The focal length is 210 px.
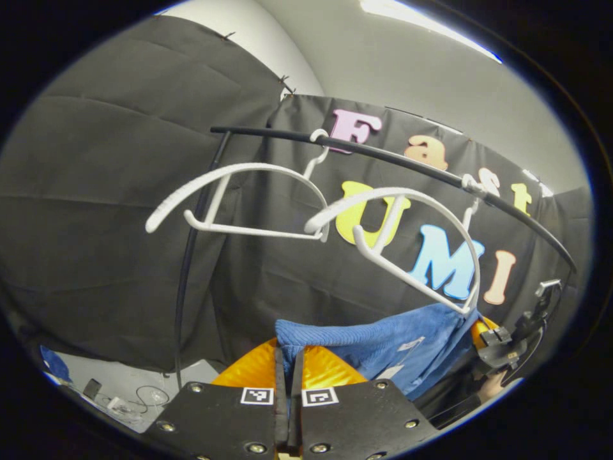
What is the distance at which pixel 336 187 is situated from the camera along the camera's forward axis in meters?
0.97

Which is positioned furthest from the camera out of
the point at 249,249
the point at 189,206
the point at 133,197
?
the point at 249,249

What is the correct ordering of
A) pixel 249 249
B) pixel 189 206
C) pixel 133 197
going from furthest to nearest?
pixel 249 249 → pixel 189 206 → pixel 133 197

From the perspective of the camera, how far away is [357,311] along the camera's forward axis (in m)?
0.80

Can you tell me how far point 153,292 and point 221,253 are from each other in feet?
1.35

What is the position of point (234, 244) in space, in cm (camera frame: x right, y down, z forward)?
(-34.8, 8.0, 94.1)

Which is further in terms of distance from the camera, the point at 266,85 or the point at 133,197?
the point at 266,85

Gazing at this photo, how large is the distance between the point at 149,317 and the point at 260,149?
1147mm

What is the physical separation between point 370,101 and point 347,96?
1.221 ft

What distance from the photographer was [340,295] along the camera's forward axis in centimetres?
83.3

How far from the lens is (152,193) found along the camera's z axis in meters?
0.59

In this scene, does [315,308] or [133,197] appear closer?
[133,197]

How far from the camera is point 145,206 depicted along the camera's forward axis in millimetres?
581

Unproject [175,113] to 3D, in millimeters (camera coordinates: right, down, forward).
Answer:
(-505, -541, 558)

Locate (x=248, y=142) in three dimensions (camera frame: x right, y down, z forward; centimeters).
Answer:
(-29.3, -53.0, 95.1)

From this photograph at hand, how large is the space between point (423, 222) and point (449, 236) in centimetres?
14.9

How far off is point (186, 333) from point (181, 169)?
2.998ft

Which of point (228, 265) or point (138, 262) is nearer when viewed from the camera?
point (138, 262)

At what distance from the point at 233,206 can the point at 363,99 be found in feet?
9.38

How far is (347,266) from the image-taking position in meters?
0.86

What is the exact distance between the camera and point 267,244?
3.021ft

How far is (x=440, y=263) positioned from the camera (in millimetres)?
756

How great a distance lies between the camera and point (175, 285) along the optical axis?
2.516ft
